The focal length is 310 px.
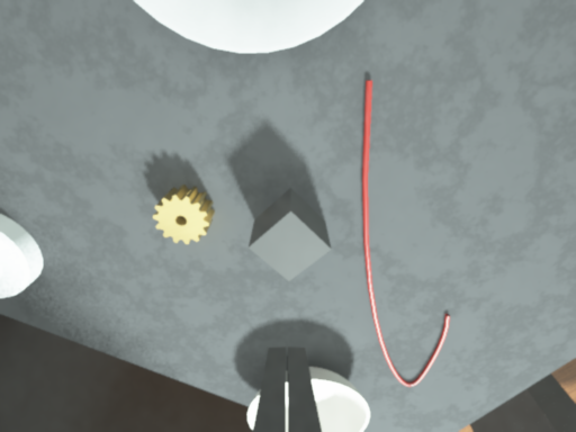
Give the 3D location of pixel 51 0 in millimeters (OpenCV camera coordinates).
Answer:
(-156, -142, 202)

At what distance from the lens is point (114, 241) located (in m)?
0.288

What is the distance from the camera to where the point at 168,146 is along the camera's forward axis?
247 millimetres

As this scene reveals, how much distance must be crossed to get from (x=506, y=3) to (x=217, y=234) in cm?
27.3

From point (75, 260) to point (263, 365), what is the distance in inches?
9.17

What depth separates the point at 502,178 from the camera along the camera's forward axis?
257mm

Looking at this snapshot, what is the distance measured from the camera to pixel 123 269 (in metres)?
0.303

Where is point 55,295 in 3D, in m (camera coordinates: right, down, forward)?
(-0.241, 0.082, 0.319)

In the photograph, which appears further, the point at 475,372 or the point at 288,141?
the point at 475,372

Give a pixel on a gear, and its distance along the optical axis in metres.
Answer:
[187,208], 0.246 metres

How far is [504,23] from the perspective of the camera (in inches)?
8.14

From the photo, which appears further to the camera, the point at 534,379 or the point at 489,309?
the point at 534,379

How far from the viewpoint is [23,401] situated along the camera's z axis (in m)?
0.476

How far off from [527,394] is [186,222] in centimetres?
161.2

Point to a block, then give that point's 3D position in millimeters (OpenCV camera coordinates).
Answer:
(289, 235), at (1, 15, 231)

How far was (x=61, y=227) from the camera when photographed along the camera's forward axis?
28.2cm

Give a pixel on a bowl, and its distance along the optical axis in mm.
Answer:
(330, 403), 391 mm

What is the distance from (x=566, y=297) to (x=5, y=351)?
79.4 cm

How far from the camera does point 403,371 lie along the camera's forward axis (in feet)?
1.220

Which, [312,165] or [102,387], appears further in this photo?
[102,387]
